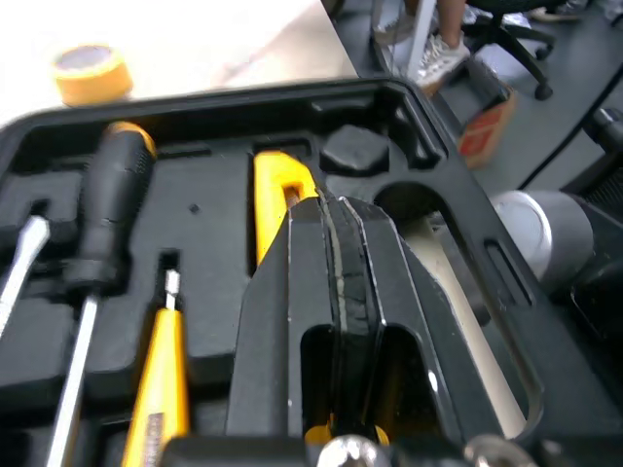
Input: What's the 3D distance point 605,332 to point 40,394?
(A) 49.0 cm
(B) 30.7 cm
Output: (B) 30.7 cm
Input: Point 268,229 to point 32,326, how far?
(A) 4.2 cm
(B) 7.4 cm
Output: (B) 7.4 cm
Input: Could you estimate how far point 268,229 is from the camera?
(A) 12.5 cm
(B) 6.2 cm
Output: (A) 12.5 cm
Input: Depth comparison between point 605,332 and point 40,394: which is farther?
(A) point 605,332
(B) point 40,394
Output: (A) point 605,332
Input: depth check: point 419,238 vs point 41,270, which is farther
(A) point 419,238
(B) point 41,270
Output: (A) point 419,238
